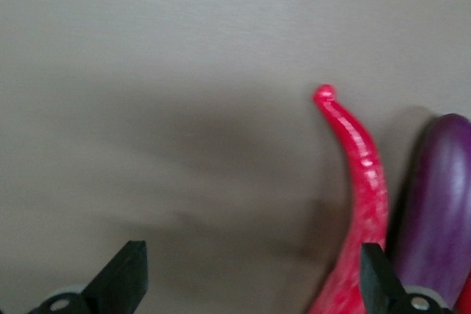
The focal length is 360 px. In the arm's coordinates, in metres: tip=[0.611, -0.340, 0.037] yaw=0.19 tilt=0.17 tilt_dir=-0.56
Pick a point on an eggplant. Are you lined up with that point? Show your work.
Eggplant: pixel (433, 256)
Going straight down, the gripper lands at: (249, 203)
Offset right in the picture ≈ 0.098 m
Offset up in the picture ≈ -0.025 m
Picture right, in the arm's axes = (cos(yaw), sin(yaw)) = (cos(0.19), sin(0.19)) = (0.982, 0.189)
Picture up, in the arm's axes = (-sin(yaw), cos(yaw)) = (-0.189, 0.982)
Move = offset right * picture right + offset up * picture up = 0.098 * (0.982, 0.189) + (-0.025) * (-0.189, 0.982) = (0.101, -0.006) m
New position = tip + move = (0.611, -0.340) + (0.101, -0.006) = (0.712, -0.346) m
Length of the move = sqrt(0.101^2 + (-0.006)^2) = 0.101 m
Lined up (within 0.02 m)? 0.101 >= 0.02, so no
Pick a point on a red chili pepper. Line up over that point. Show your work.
Red chili pepper: pixel (337, 312)
Going straight down, the gripper lands at: (249, 203)
Offset right in the picture ≈ 0.047 m
Offset up in the picture ≈ -0.060 m
Picture right, in the arm's axes = (cos(yaw), sin(yaw)) = (cos(0.19), sin(0.19)) = (0.982, 0.189)
Picture up, in the arm's axes = (-sin(yaw), cos(yaw)) = (-0.189, 0.982)
Move = offset right * picture right + offset up * picture up = 0.047 * (0.982, 0.189) + (-0.060) * (-0.189, 0.982) = (0.057, -0.050) m
New position = tip + move = (0.611, -0.340) + (0.057, -0.050) = (0.668, -0.390) m
Length of the move = sqrt(0.057^2 + (-0.050)^2) = 0.076 m
Lined up before moving (within 0.02 m)? 0.076 >= 0.02, so no
